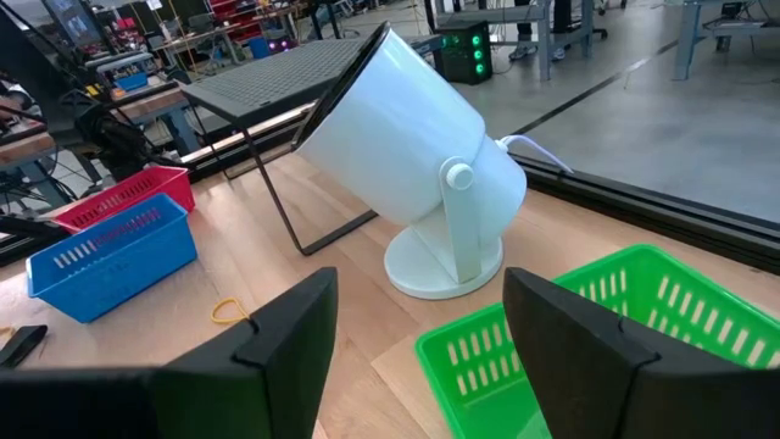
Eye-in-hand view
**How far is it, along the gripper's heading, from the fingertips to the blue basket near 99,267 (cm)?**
24.5

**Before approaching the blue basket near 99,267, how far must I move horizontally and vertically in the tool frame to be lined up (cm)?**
left by 29.4, down by 12.4

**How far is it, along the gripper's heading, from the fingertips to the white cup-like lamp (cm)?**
14.2

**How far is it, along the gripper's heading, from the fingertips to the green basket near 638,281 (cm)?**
11.2

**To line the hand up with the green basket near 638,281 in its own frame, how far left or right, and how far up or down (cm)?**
right by 13.8, down by 6.2

